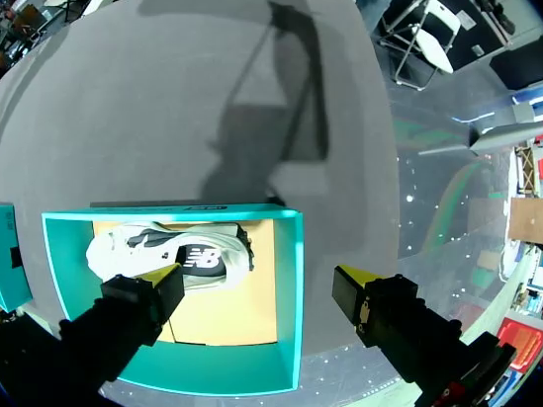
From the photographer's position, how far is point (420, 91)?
1.30m

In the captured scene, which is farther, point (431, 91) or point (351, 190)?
point (431, 91)

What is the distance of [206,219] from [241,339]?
0.970 ft

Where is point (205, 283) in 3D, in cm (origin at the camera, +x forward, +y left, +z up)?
(26.1, 8.9, -10.9)

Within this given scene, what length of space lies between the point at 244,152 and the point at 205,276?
211 millimetres

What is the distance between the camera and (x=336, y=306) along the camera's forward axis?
39.0 cm

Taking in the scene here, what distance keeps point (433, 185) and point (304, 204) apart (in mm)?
1617

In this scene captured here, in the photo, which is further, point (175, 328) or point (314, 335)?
point (314, 335)

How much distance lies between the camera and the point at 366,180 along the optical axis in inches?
15.24

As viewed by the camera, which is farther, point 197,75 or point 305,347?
point 305,347

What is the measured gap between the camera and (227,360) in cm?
30.7

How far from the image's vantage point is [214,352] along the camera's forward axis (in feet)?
1.06

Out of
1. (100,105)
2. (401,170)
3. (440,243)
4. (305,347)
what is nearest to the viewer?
(100,105)

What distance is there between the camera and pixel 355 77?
0.38m

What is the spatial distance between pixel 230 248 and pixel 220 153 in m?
0.17

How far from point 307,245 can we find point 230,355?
0.868 ft

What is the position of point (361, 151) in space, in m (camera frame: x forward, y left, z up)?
(0.383, -0.180, 0.102)

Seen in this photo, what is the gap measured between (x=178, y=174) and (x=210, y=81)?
182 mm

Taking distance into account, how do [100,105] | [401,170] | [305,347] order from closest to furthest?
[100,105]
[305,347]
[401,170]

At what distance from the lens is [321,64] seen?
1.185 feet

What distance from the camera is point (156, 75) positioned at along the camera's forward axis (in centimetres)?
31.0

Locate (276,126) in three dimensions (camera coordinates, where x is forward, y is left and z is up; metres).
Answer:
(0.353, -0.009, 0.135)

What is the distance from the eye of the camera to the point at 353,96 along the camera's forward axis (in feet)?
1.23
